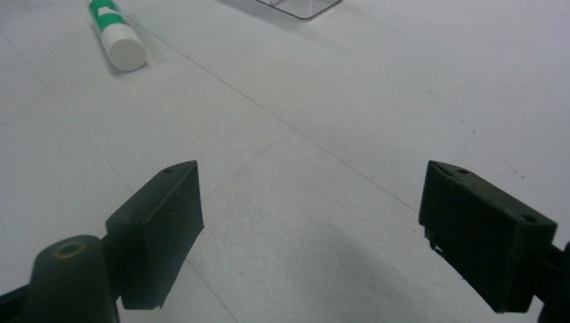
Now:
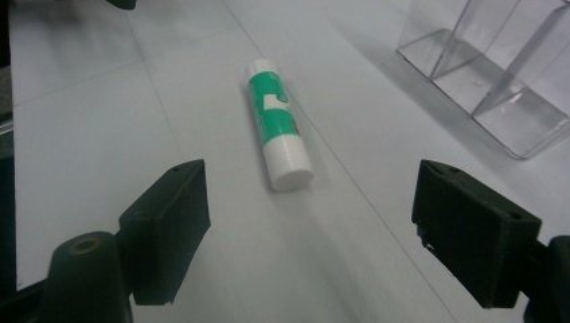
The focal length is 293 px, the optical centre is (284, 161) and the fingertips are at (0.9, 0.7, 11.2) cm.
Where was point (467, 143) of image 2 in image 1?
[270, 20]
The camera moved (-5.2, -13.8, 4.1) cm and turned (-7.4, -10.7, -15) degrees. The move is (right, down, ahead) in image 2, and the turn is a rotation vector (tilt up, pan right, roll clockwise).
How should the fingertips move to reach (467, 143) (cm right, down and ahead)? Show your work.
In image 1: (270, 20)
Lens distortion: small
Corrected for the turn = (270, 20) rotated by (7.4, 10.7, 15) degrees = (372, -25)
Shift in y = -25 - 143 = -168 px
Pixels from centre = -25 - 161 = -186 px
Depth = (focal length * move down - pixels from centre * move ahead) / shift = (293 * (-13.8) - (-186) * 4.1) / (-168) = (-4043.4 - (-762.6)) / (-168) = -3280.8 / (-168) = 19.5 cm
Right of the camera = (x - centre x) * depth / focal length = (467 - 284) * 19.5 / 293 = 12.2 cm
Down from the camera = (y - centre y) * depth / focal length = (143 - 161) * 19.5 / 293 = -1.2 cm
Offset = (right, down, depth) - fingertips = (12.2, -1.2, 19.5) - (0.9, 0.7, 11.2) = (11.3, -1.9, 8.3) cm
Between the fingers? no
